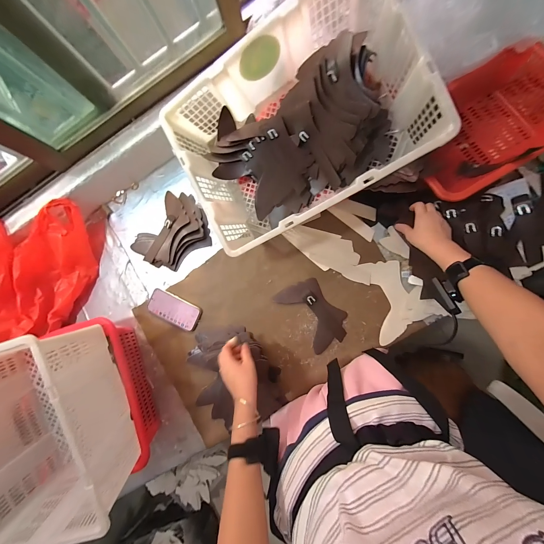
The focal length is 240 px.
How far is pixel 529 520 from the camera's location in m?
0.189

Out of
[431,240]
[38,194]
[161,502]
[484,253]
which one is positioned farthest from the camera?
[161,502]

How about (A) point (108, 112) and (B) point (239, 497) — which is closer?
(B) point (239, 497)

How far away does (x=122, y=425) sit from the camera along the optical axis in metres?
0.547

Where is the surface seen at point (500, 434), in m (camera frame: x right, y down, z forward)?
(0.634, 0.450, 0.661)

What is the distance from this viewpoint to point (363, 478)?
29.3 cm

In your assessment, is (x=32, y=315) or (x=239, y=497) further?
(x=32, y=315)

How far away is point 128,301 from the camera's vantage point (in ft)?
2.388

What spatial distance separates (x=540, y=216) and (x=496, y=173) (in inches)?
6.41

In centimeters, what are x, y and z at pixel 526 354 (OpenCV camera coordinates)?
(29.4, 9.5, 27.5)

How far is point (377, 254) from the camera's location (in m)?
0.641

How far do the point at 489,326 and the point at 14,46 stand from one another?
92.7 centimetres

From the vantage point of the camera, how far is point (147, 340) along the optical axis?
0.715 meters

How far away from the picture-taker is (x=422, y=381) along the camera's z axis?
86.1cm

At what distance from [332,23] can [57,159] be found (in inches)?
28.56

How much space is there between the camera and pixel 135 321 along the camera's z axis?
725mm

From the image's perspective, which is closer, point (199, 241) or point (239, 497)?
point (239, 497)

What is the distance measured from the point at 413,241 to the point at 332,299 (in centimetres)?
24.2

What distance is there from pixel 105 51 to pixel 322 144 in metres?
0.816

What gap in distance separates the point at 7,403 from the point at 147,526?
138.6 centimetres

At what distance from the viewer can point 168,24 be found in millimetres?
586

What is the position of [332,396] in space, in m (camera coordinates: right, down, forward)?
(0.112, 0.231, 0.443)

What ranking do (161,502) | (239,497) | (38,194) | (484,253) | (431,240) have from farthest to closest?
(161,502)
(38,194)
(484,253)
(431,240)
(239,497)
